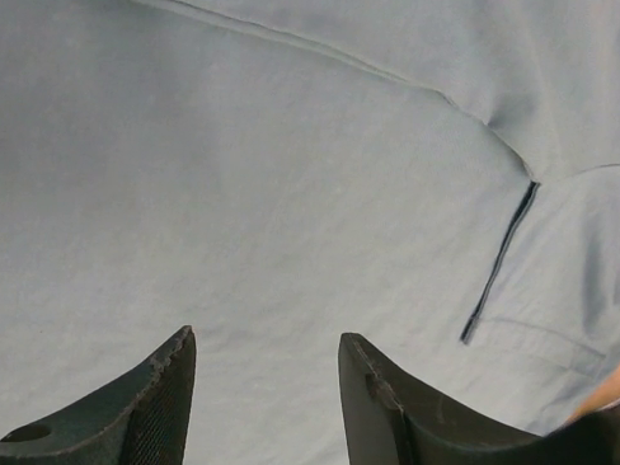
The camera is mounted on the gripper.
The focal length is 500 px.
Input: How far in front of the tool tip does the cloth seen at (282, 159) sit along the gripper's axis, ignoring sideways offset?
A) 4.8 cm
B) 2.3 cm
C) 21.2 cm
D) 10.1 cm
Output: D) 10.1 cm
